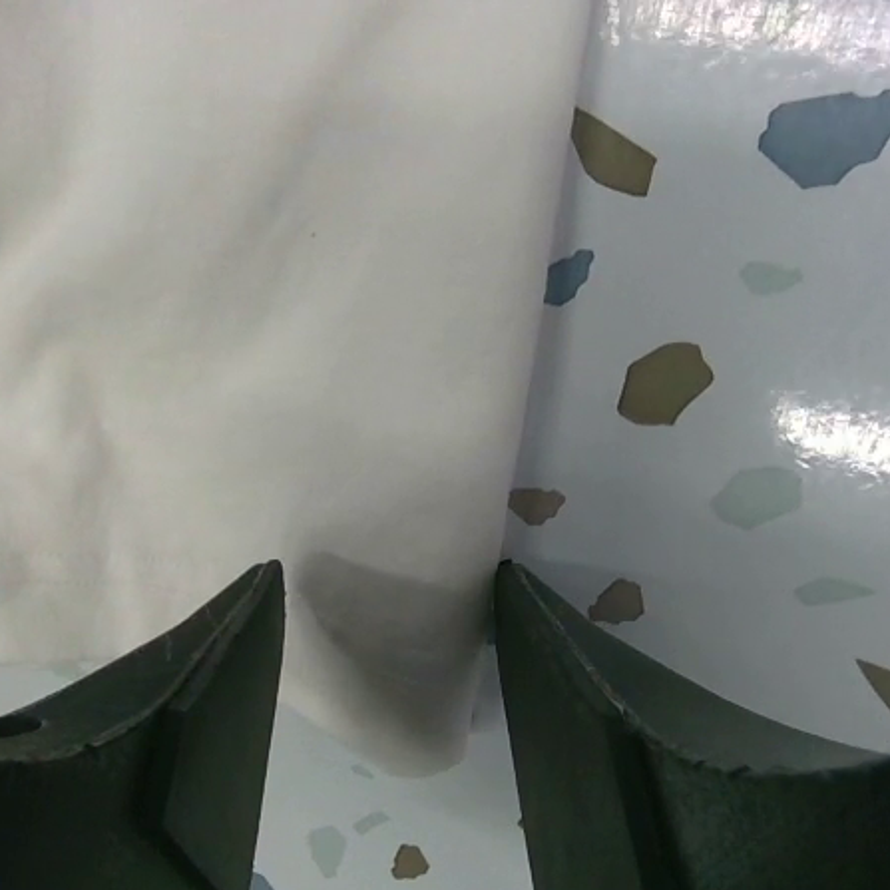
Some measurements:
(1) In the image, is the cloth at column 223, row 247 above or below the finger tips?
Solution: Above.
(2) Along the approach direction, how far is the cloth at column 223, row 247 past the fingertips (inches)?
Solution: 1.7 inches.
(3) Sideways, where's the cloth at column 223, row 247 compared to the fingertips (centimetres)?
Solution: 3.0 centimetres to the left.
